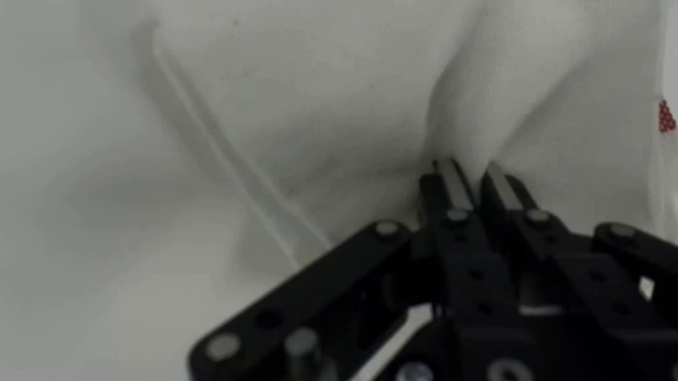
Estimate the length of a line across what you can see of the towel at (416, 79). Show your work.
Real size ≈ 16.3 cm
Edge pixels: (171, 85), (658, 74)
Apparent size = sqrt((658 - 171)^2 + (85 - 74)^2) = 487 px
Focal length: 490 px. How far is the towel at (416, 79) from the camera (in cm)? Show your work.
Depth = focal length * real size / apparent size = 490 * 16.3 / 487 = 16.4 cm
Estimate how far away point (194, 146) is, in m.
0.158
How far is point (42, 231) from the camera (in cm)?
15.3
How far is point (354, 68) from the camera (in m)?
0.154
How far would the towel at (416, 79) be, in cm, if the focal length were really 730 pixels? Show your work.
Depth = focal length * real size / apparent size = 730 * 16.3 / 487 = 24.4 cm
